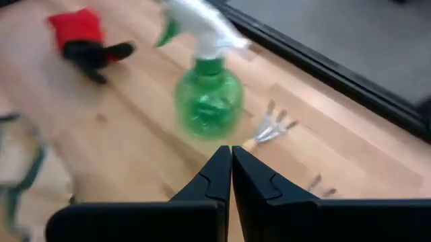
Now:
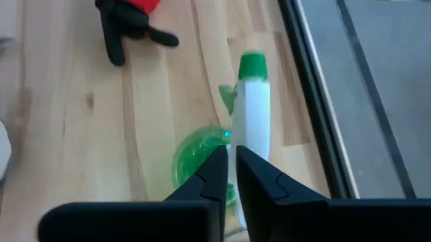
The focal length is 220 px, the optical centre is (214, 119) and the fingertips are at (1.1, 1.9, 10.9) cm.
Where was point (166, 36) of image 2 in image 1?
[121, 47]
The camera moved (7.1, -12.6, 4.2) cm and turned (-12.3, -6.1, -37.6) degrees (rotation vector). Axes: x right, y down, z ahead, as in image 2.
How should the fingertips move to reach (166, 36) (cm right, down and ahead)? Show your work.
Same point in image 1: (121, 47)
Lens distortion: small
Corrected for the turn = (121, 47) rotated by (12.3, 6.1, 37.6) degrees = (220, -45)
Disparity in y = -45 - 36 = -81 px
Pixels from centre = -45 - 119 = -164 px
Depth = (focal length * move down - pixels from centre * move ahead) / disparity = (220 * (-12.6) - (-164) * 4.2) / (-81) = (-2772 - (-688.8)) / (-81) = -2083.2 / (-81) = 25.7 cm
Right of the camera ~ -5.8 cm
Down from the camera ~ -9.7 cm
Offset = (right, down, depth) - fingertips = (-5.8, -9.7, 25.7) - (1.1, 1.9, 10.9) = (-6.9, -11.6, 14.8) cm
Is that point where the fingertips would close? no
